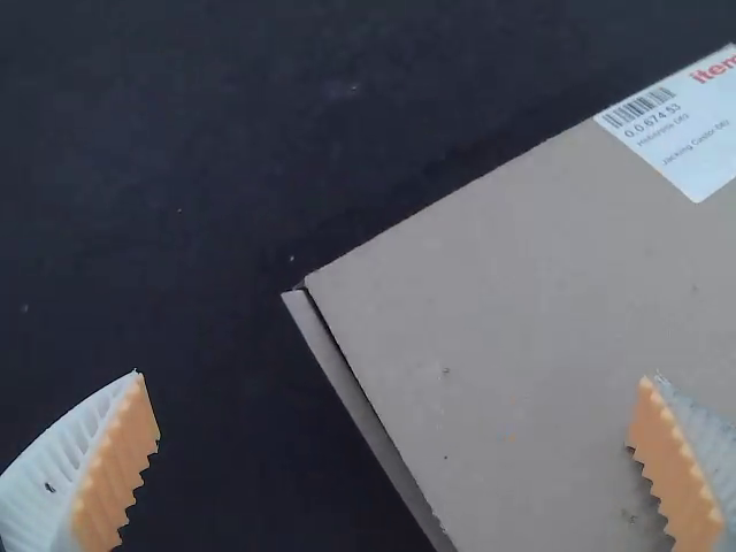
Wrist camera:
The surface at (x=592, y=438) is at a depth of 14 centimetres.
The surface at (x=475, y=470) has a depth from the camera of 14 centimetres.
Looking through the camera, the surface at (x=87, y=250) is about 26 centimetres away.
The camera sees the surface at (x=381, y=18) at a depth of 28 centimetres.
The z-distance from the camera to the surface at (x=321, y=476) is 24 centimetres.
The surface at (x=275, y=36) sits 28 centimetres from the camera.
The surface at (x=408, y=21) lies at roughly 28 centimetres from the camera.
